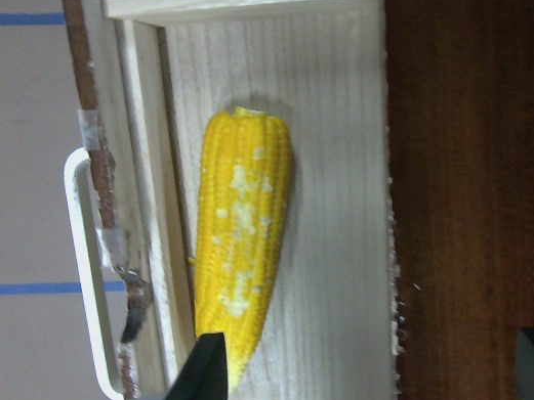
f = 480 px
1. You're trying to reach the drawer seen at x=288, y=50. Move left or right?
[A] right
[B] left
[B]
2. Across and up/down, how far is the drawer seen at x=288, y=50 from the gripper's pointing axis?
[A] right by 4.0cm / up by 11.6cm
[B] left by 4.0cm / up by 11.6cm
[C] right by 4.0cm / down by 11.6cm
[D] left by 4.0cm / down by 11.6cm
[B]
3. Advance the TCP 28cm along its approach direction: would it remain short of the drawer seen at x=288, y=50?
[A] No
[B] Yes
[A]
